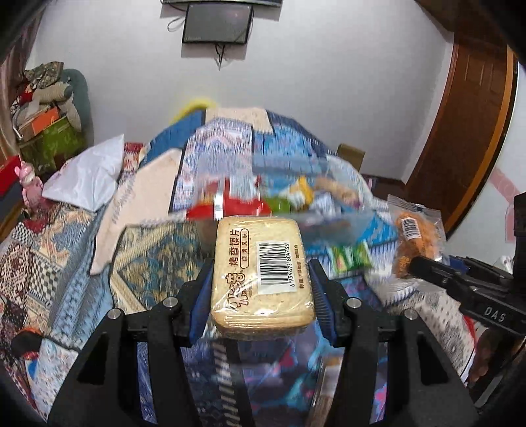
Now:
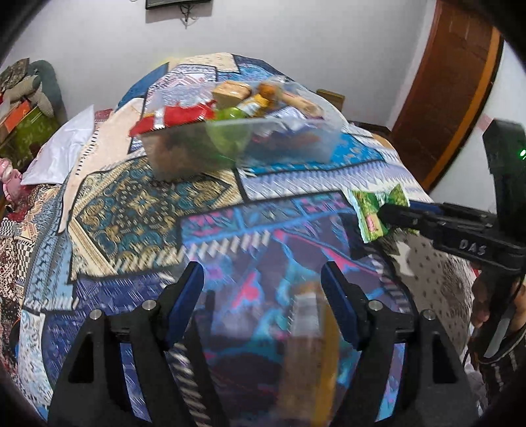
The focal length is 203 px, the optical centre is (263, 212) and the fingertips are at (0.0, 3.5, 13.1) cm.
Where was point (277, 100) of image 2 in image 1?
[317, 187]
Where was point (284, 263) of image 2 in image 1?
[316, 339]
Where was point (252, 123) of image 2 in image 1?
[299, 218]
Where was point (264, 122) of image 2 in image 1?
[308, 217]
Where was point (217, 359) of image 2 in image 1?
[260, 409]
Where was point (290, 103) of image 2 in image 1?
[328, 189]
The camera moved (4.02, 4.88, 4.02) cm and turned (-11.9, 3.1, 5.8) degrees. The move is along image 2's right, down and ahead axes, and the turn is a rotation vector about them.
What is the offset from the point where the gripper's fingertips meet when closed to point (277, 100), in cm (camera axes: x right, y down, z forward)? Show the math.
Same point in image 1: (317, 187)
Lens distortion: too large to triangulate
Depth by eye ≈ 26.4 cm
Right of the camera ≈ 2.0 cm
Down from the camera ≈ -16.4 cm
From the fingertips = (right, down, depth) − fingertips = (2.0, -16.4, 26.4) − (0.0, 3.5, 13.1) = (2.0, -19.9, 13.3) cm
Is that point where the fingertips would close? no
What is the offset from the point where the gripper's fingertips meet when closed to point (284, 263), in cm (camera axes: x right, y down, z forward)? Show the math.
Same point in image 1: (316, 339)
Lens distortion: too large to triangulate
Depth by eye ≈ 17.7 cm
Right of the camera ≈ 1.9 cm
Down from the camera ≈ 4.7 cm
From the fingertips = (right, down, depth) − fingertips = (1.9, 4.7, 17.7) − (0.0, 3.5, 13.1) = (1.9, 1.2, 4.6) cm
Is that point where the fingertips would close? no
